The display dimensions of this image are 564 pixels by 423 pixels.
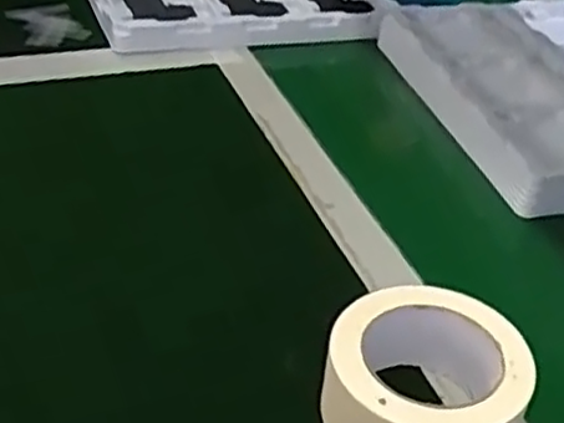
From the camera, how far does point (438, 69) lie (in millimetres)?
775

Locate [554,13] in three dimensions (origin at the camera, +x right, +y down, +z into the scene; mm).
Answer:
(298, -215, 909)

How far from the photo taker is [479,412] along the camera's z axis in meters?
0.405

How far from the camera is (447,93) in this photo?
75.1 centimetres

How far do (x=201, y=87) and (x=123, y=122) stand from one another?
8.5 centimetres

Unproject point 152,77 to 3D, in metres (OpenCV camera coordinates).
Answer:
(-0.125, -0.128, 0.817)

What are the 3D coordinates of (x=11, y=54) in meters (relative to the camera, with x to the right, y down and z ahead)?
(-0.255, -0.147, 0.805)

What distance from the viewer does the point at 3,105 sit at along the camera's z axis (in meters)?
0.775

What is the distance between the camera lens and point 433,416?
405 millimetres

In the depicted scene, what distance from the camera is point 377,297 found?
468mm

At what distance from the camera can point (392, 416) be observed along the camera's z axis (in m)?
0.404

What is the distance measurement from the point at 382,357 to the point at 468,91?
332mm

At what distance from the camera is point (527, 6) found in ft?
3.001

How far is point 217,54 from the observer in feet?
2.728
